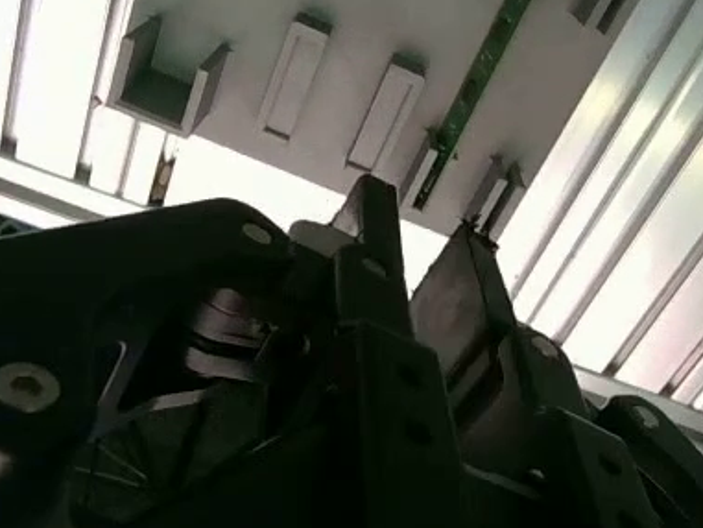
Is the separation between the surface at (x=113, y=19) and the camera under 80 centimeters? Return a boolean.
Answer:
true
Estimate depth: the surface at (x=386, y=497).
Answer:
about 0.070 meters
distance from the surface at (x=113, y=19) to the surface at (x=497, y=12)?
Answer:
about 0.179 meters
